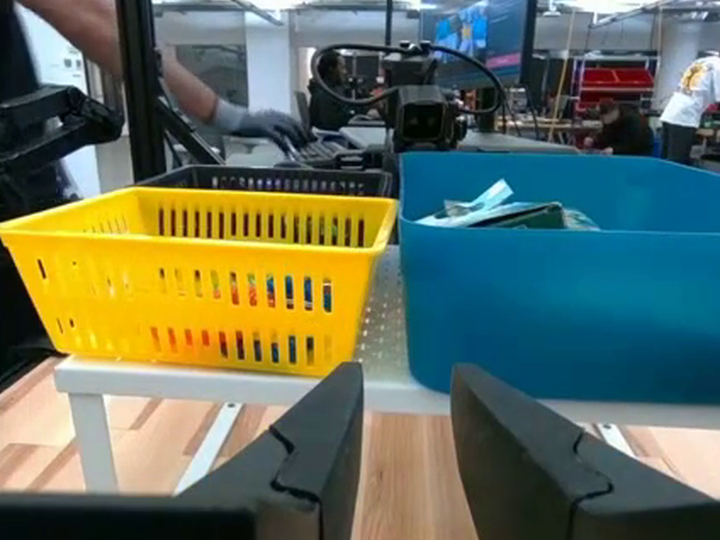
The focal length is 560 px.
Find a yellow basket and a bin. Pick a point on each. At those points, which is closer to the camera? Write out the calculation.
Yellow basket: pixel (194, 277), depth ≈ 21.0 cm
Bin: pixel (719, 303), depth ≈ 18.6 cm
Compare the depths: 18.6 < 21.0
Answer: bin
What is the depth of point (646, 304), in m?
0.188
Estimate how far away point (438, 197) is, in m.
0.425
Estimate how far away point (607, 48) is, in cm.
385.6
